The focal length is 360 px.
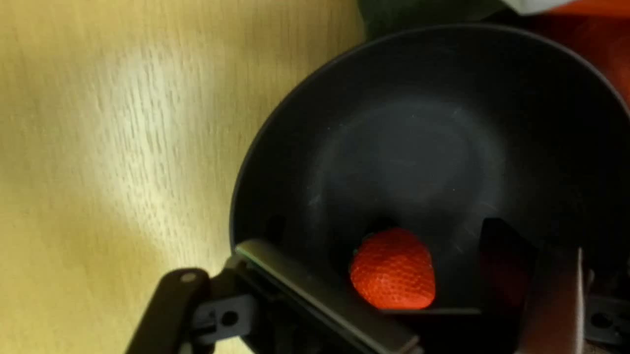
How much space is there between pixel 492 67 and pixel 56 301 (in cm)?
29.3

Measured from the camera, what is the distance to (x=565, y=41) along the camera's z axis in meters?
0.15

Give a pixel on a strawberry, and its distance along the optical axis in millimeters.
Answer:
(392,270), 181 millimeters

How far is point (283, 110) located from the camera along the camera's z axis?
0.13 m

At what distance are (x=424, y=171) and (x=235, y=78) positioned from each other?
11.4 cm

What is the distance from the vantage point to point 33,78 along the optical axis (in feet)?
0.61

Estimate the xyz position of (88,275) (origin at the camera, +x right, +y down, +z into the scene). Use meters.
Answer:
(-0.148, 0.062, 0.234)

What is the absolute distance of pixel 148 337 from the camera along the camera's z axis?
0.267 ft

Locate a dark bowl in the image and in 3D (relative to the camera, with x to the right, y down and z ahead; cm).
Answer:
[411,153], at (5.2, -1.4, 19.8)

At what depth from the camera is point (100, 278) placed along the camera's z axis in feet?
0.77

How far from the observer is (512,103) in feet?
0.56

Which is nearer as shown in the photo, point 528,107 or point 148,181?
point 528,107

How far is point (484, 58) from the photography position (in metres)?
0.15

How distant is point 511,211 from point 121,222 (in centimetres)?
22.6

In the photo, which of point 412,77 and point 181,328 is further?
point 412,77

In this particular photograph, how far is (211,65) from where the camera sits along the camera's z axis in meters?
0.19

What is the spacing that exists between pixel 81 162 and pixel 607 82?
0.25 metres

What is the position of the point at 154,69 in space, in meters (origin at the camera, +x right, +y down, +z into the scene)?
(-0.084, -0.057, 0.187)

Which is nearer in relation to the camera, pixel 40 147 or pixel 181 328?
pixel 181 328
